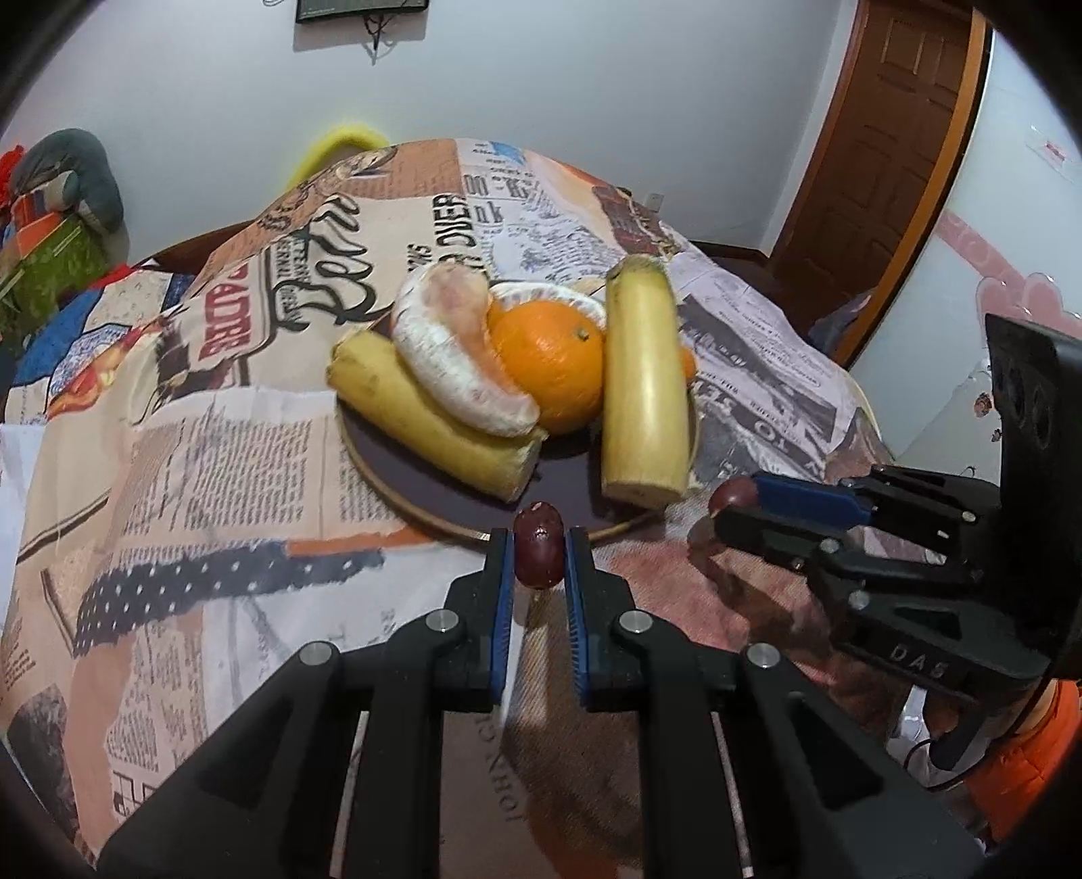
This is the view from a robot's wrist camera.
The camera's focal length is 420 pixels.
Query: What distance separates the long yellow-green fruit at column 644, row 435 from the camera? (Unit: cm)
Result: 15.4 cm.
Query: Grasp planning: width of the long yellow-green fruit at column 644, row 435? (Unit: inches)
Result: 1.3 in.
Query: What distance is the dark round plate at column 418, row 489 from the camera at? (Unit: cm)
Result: 16.7 cm.
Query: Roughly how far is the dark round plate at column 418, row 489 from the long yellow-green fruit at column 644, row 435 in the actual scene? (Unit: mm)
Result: 94 mm.
